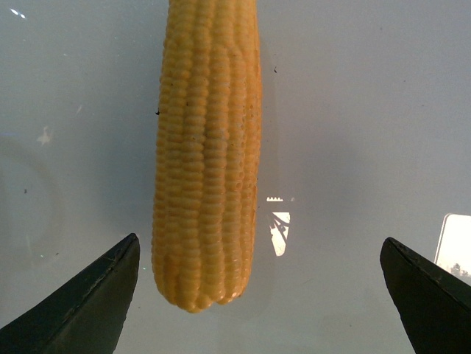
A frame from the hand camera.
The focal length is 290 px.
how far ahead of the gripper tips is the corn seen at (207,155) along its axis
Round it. Approx. 0.03 meters.
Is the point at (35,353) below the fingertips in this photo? Yes.
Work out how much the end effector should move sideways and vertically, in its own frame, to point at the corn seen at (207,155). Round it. 0.02 meters left, then 0.02 meters up.
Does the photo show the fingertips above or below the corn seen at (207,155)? Below.
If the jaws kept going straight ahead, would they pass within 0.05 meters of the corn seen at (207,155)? Yes
